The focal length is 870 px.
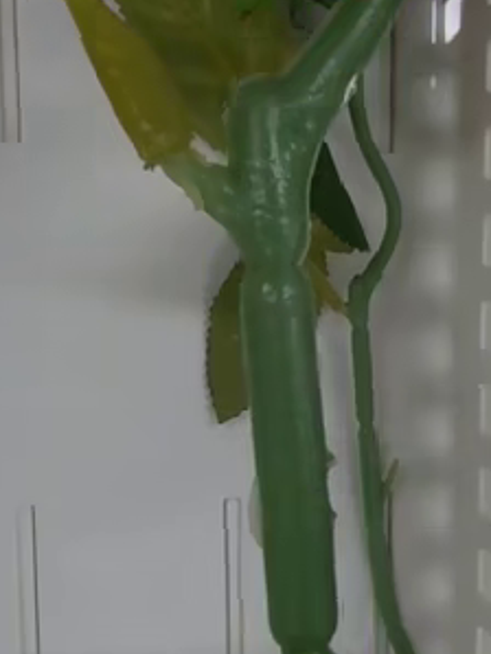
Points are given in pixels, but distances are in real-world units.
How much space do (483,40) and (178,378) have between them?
13.1 cm

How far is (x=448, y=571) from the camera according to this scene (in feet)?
0.85

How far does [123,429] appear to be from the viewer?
25.7 cm

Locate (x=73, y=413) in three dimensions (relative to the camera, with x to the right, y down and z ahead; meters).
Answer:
(-0.049, 0.025, 0.255)

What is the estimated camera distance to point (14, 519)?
25.3cm

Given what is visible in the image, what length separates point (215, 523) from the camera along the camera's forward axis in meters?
0.26

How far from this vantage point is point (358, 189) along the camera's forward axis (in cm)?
26.2

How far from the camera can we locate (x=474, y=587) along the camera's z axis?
0.841 ft

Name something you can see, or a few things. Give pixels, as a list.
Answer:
- rose [288,479]

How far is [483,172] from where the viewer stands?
0.820 ft

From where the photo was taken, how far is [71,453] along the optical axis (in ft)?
0.84

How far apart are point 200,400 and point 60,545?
59 millimetres

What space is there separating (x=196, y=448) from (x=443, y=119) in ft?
0.41

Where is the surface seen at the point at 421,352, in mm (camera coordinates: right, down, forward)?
(54, 8, 260)

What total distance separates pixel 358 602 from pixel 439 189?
13.0 centimetres
